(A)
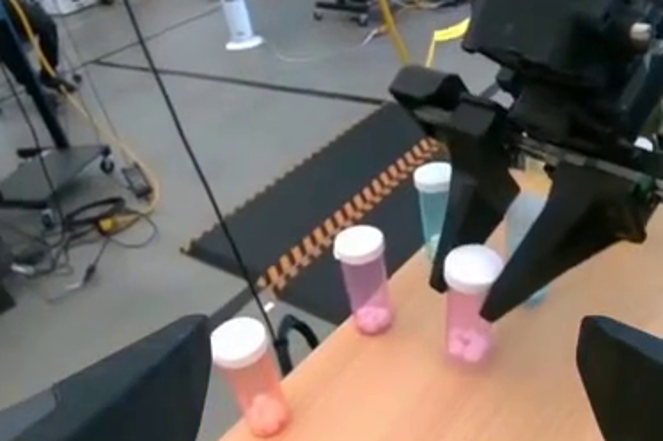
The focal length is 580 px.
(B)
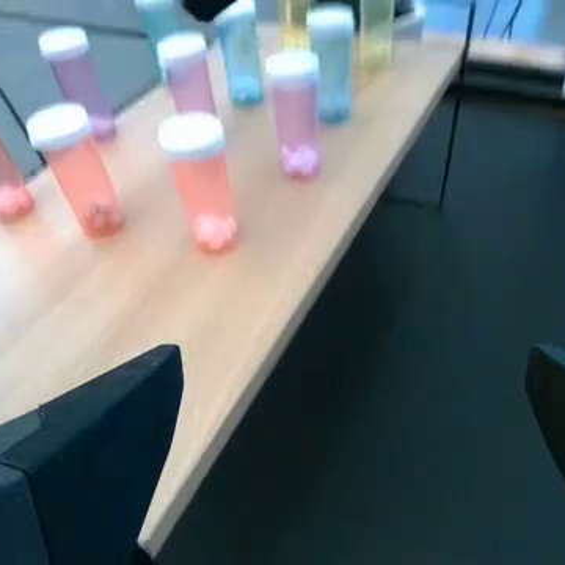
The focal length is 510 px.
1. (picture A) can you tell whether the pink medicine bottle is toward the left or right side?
right
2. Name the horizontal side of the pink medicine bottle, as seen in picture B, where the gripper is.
right
